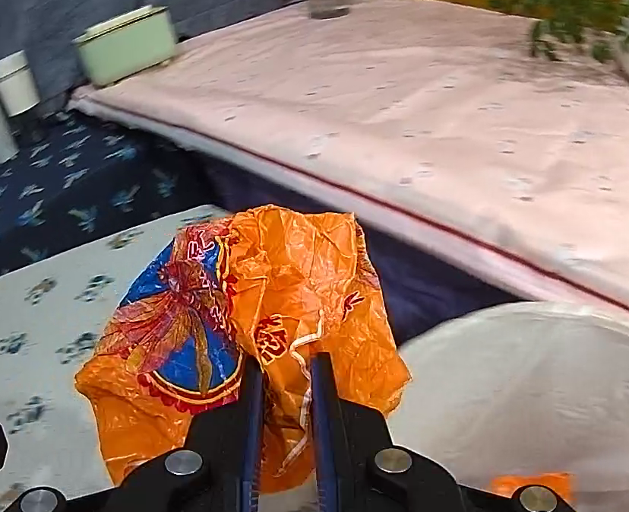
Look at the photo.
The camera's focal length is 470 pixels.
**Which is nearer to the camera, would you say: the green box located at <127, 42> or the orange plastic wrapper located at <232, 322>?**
The orange plastic wrapper

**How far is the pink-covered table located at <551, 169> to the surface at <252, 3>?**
96.0 cm

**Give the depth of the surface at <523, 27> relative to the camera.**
73.0 cm

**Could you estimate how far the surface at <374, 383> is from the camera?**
13.2 cm

